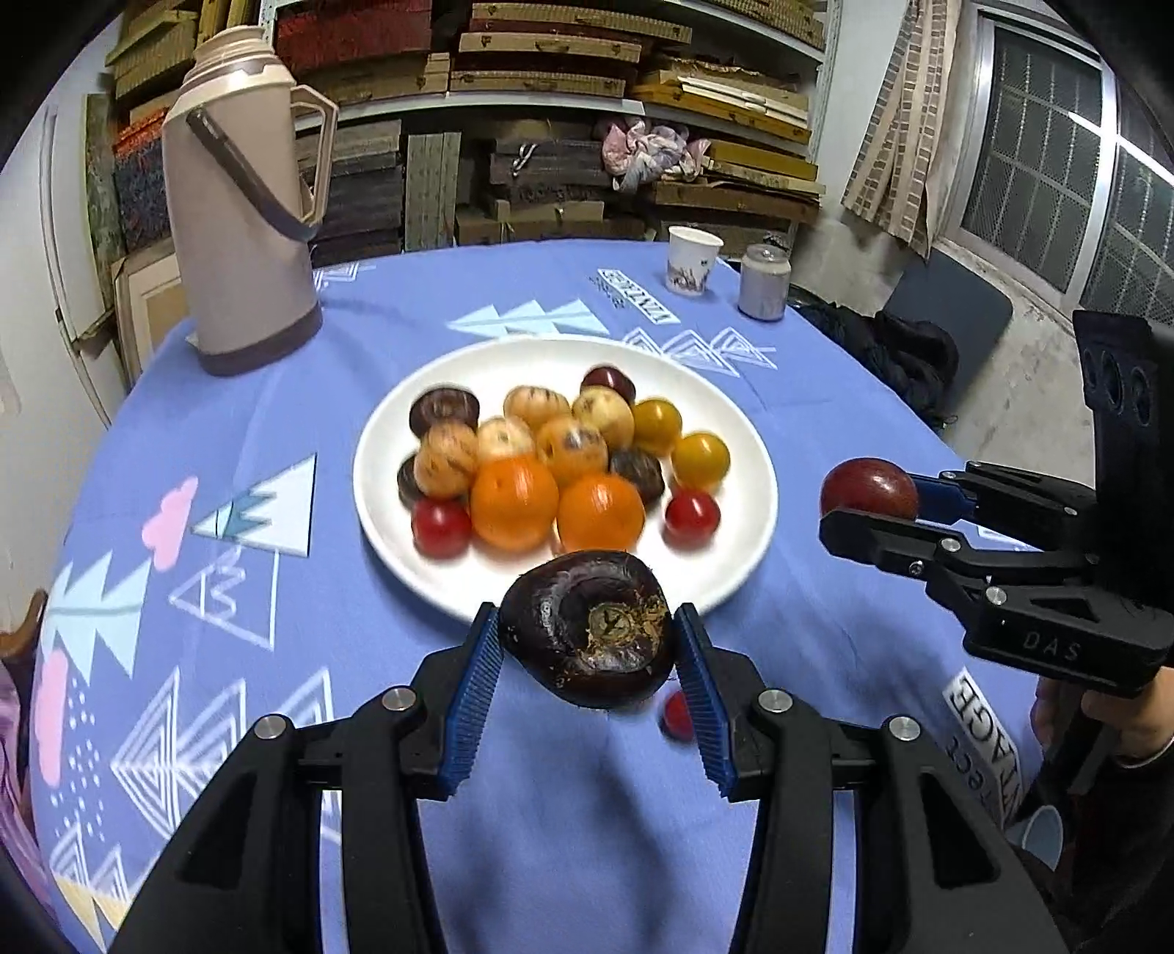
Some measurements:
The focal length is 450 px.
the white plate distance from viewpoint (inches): 9.4
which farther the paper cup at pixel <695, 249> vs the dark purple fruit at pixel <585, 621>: paper cup
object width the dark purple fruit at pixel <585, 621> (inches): 1.7
